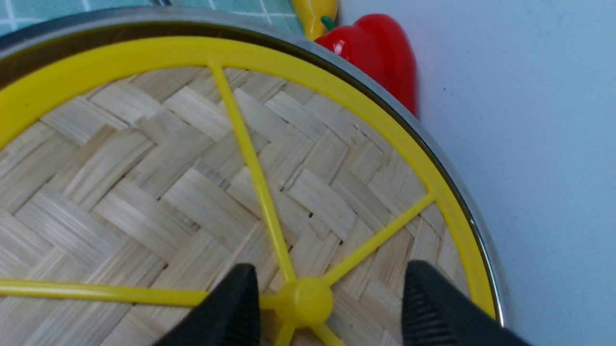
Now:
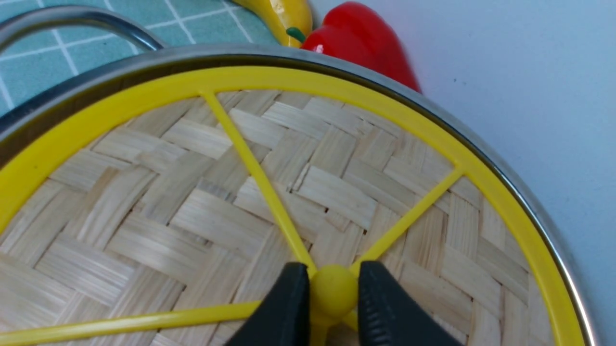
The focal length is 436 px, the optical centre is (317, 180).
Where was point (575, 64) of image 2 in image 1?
[559, 126]
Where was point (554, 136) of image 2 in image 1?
[522, 184]
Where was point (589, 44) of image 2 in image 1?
[577, 113]
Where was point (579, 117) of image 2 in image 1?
[549, 174]
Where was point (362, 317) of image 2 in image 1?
on the gripper
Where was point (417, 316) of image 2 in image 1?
on the gripper
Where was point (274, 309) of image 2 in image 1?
on the gripper
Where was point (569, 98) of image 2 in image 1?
[545, 154]
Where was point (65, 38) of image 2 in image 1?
out of view
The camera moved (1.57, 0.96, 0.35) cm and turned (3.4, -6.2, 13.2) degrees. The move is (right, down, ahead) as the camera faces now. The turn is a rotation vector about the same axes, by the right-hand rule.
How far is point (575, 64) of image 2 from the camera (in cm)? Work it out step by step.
Same point in image 1: (559, 126)
Lens distortion: small
Corrected for the turn = (559, 126) rotated by (-3.4, 6.2, -13.2) degrees = (604, 87)
Parallax in x = 604 - 575 = 29 px
Pixels from centre = 604 - 317 = 287 px
Depth = (focal length * move right - pixels from centre * move ahead) / parallax = (436 * 1.57 - 287 * 0.35) / 29 = (684.52 - 100.45) / 29 = 584.07 / 29 = 20.1 cm
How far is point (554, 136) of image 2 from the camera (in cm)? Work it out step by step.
Same point in image 1: (522, 184)
Lens distortion: small
Corrected for the turn = (522, 184) rotated by (-3.4, 6.2, -13.2) degrees = (580, 155)
Parallax in x = 580 - 554 = 26 px
Pixels from centre = 580 - 317 = 263 px
Depth = (focal length * move right - pixels from centre * move ahead) / parallax = (436 * 1.57 - 263 * 0.35) / 26 = (684.52 - 92.05) / 26 = 592.47 / 26 = 22.8 cm
